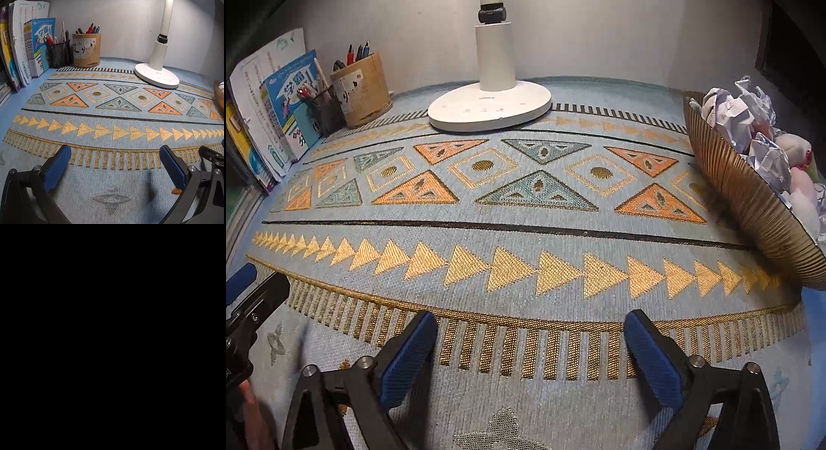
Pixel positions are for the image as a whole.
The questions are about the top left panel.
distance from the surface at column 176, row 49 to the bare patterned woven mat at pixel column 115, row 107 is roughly 38 cm
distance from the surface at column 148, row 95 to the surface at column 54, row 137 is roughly 21 cm
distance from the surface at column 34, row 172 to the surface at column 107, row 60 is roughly 41 cm
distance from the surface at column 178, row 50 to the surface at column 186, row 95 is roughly 22 cm
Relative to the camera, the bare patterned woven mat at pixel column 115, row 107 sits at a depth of 20 cm.
